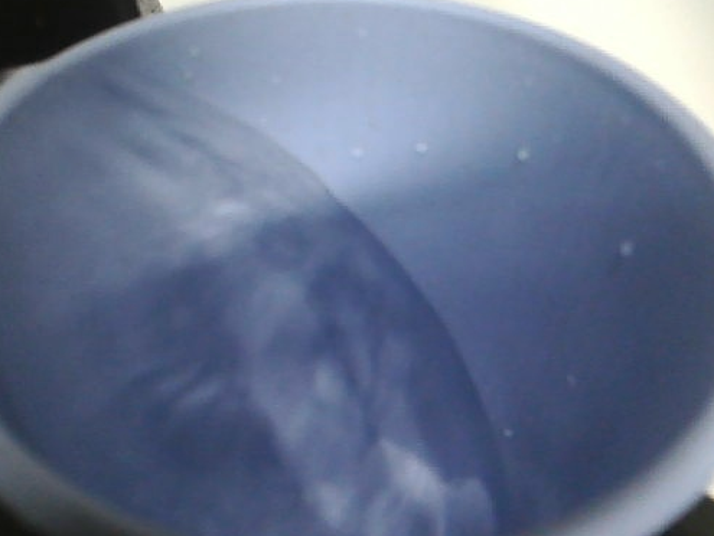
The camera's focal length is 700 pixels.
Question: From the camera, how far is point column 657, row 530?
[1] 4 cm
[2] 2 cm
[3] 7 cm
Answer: [3]

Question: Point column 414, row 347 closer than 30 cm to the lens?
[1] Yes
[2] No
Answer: [1]

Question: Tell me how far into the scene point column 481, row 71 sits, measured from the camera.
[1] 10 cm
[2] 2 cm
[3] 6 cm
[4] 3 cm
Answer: [1]

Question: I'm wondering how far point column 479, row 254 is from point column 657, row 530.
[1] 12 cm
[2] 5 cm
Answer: [2]

